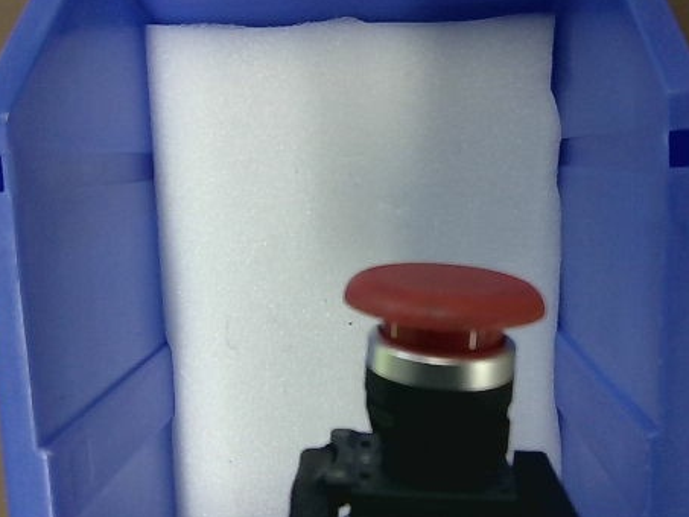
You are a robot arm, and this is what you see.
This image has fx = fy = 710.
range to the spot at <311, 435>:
317 mm
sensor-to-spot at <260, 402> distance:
316 mm
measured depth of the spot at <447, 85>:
290 mm
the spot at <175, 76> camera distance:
297 mm
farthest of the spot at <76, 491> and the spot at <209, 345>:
the spot at <209, 345>
